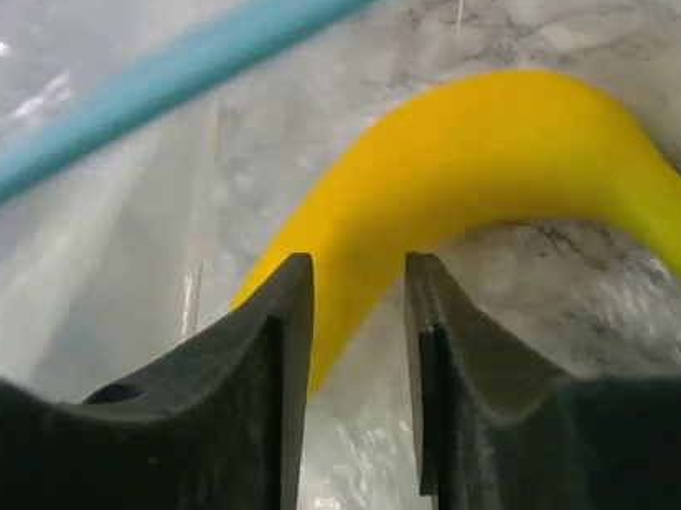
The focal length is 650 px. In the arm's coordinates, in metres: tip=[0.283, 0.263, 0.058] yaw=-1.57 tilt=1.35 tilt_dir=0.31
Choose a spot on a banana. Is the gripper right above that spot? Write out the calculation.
Banana: pixel (505, 146)
Where the gripper would land: (492, 280)
Error right in the image: about 0.029 m
Error up in the image: about 0.024 m
Image right, in the arm's axes = (cos(yaw), sin(yaw)) = (cos(-1.57), sin(-1.57)) = (0.001, -1.000)
Image up, in the arm's axes = (-sin(yaw), cos(yaw)) = (1.000, 0.001)
Move = error right * image right + error up * image up = 0.029 * (0.001, -1.000) + 0.024 * (1.000, 0.001) = (0.024, -0.029) m
Goal = tip + move = (0.283, 0.263) + (0.024, -0.029) = (0.307, 0.234) m
Length of the move = sqrt(0.024^2 + (-0.029)^2) = 0.038 m
Lined up (within 0.02 m)? 0.038 >= 0.02, so no
